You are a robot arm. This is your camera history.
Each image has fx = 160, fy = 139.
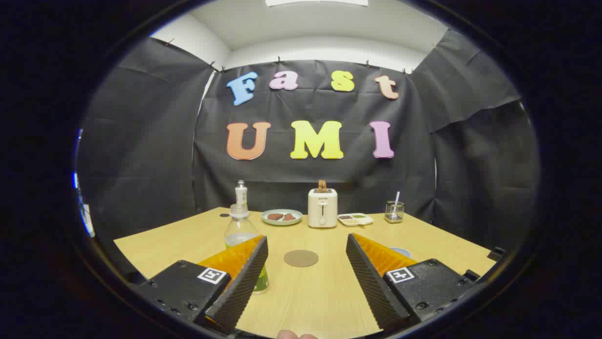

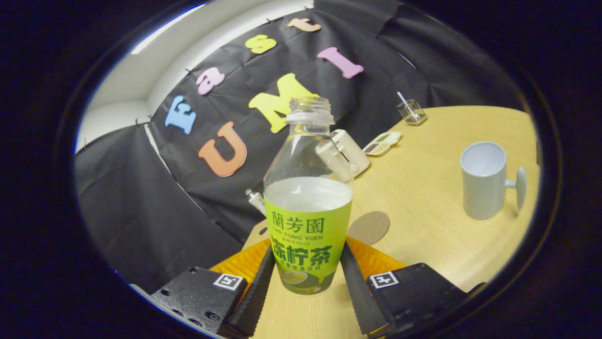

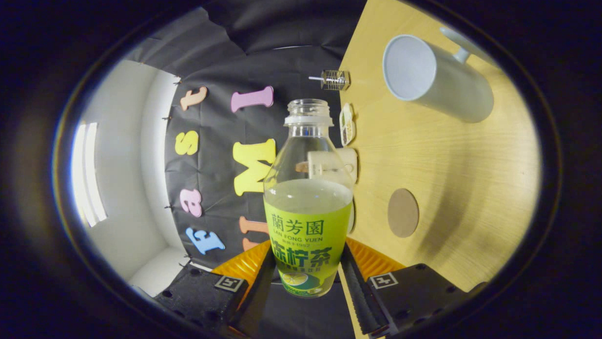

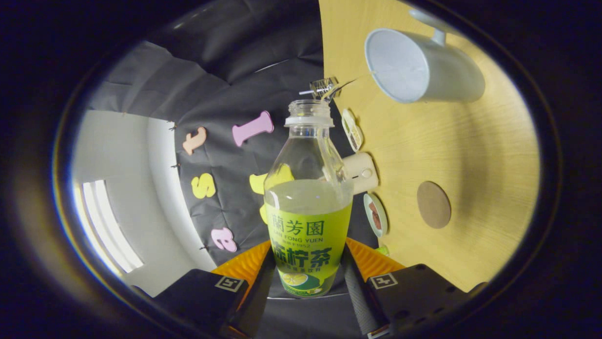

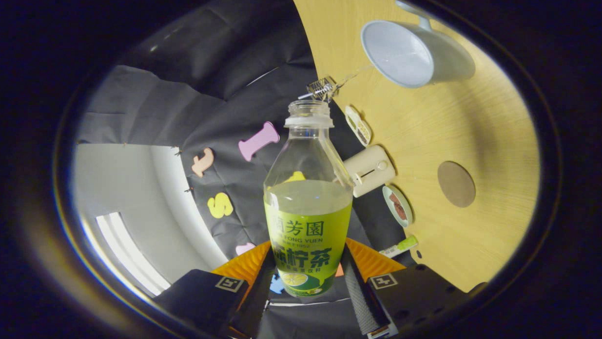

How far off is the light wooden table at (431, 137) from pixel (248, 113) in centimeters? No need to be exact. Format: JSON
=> {"answer_cm": 99}
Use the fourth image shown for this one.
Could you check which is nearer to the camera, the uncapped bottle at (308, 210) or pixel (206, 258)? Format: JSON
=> {"answer": "uncapped bottle at (308, 210)"}
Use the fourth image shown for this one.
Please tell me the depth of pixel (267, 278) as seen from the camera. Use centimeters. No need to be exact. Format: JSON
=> {"answer_cm": 8}
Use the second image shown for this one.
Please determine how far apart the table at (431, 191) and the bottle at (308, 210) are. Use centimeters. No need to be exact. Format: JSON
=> {"answer_cm": 29}
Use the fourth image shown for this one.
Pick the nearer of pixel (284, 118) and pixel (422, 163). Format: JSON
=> {"answer": "pixel (422, 163)"}
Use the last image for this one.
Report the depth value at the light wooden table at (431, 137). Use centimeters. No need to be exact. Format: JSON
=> {"answer_cm": 22}
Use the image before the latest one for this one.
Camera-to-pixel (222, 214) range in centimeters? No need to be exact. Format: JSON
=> {"answer_cm": 95}
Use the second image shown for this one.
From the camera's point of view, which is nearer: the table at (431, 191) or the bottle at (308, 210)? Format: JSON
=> {"answer": "bottle"}
